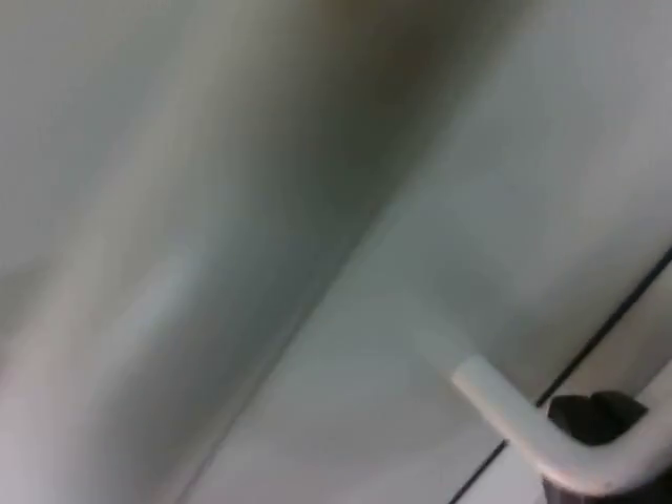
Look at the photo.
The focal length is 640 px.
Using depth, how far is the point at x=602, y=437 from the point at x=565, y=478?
Approximately 0.4 inches.
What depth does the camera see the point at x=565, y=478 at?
Approximately 3.7 inches.
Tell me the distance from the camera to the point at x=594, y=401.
Approximately 4.4 inches.
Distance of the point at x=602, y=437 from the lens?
Approximately 3.9 inches.
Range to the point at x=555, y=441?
Approximately 3.9 inches.
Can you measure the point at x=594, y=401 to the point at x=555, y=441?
Approximately 0.7 inches.
